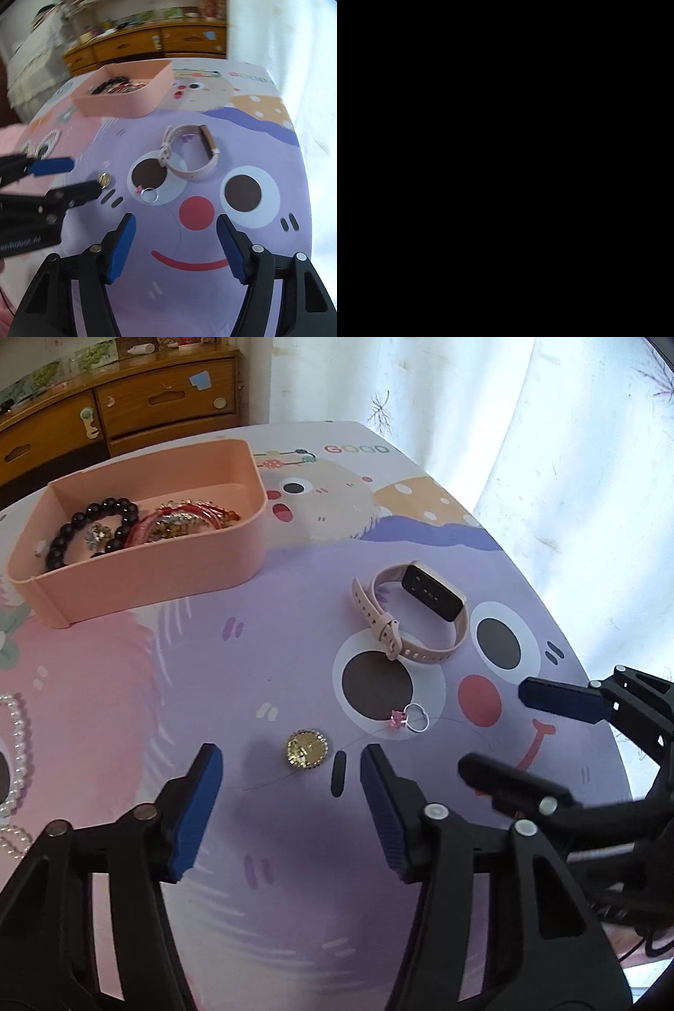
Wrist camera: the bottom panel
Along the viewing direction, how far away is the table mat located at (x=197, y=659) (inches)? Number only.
6.7
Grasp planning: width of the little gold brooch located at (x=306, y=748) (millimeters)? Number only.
21
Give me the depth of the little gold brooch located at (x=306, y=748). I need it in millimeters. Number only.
147
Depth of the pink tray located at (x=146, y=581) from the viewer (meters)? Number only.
0.167
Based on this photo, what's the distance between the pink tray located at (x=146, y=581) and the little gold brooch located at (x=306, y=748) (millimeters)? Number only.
128
